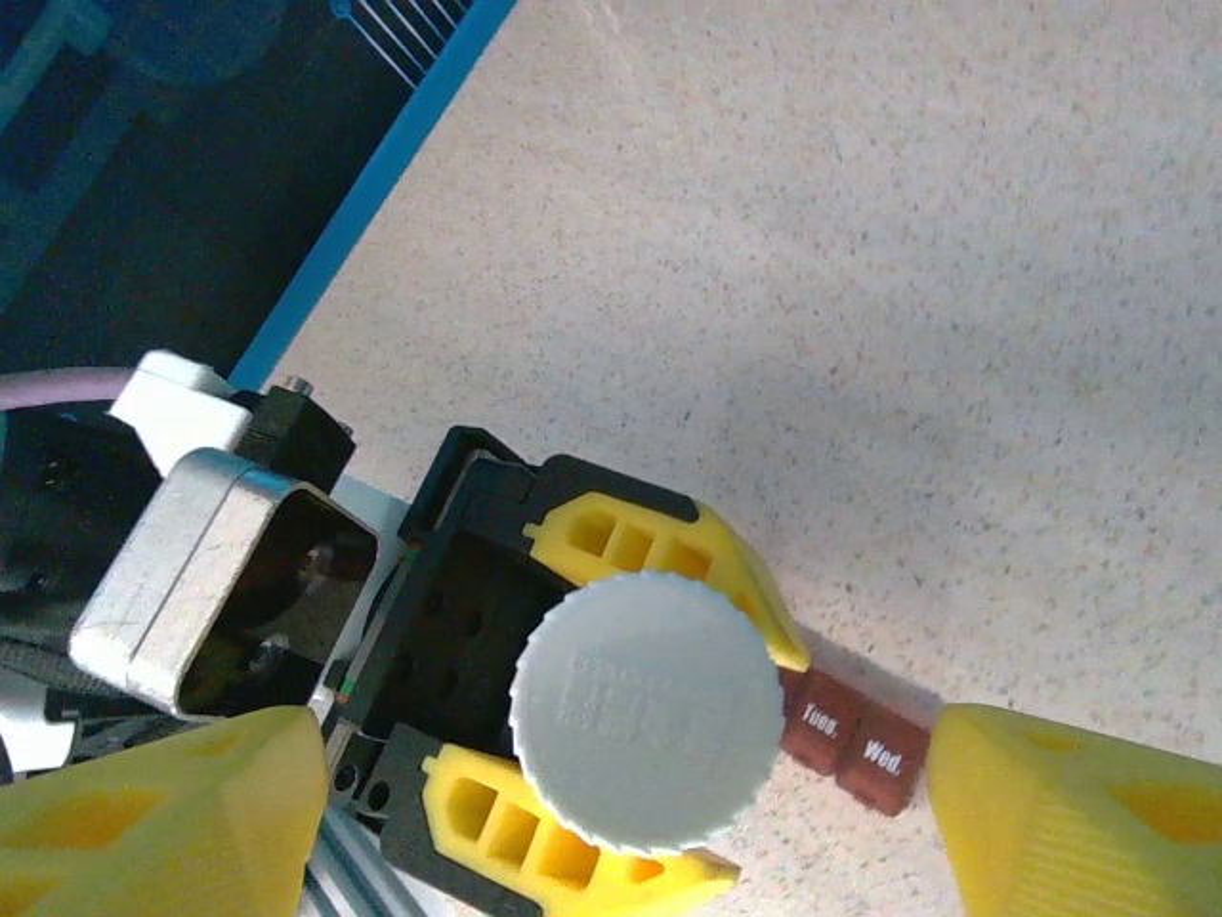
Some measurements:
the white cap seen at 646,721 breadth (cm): 4.0
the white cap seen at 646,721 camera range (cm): 11.0
